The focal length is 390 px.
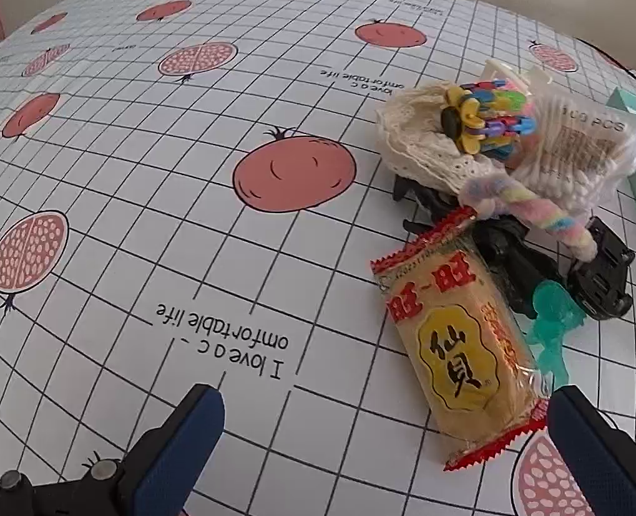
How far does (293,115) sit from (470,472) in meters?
0.216

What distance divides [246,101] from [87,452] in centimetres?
21.9

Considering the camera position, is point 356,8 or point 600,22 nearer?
point 356,8

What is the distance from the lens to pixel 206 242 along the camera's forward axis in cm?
17.8

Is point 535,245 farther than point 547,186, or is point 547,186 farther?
point 535,245

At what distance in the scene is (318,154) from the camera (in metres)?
0.210

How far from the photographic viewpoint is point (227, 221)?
18.4cm

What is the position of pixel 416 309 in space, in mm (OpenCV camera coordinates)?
(37, 20, 142)

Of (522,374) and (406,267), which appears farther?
(406,267)

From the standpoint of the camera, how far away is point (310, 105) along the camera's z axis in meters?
0.236

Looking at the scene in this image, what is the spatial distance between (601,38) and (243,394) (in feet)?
2.185

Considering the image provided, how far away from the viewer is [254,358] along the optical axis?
0.148 meters

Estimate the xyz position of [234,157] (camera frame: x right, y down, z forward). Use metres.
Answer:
(-0.048, -0.056, 0.209)

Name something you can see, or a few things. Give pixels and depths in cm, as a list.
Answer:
- fruit-print grid tablecloth [136, 225]: 18.4 cm
- yellow rice-cracker packet [464, 334]: 12.6 cm
- pastel fuzzy twist [535, 212]: 13.4 cm
- black toy car [604, 275]: 13.8 cm

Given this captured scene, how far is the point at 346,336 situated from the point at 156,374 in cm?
8.1

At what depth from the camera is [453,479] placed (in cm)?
12.1

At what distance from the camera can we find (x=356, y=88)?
0.817ft

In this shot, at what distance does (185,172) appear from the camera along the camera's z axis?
7.98 inches
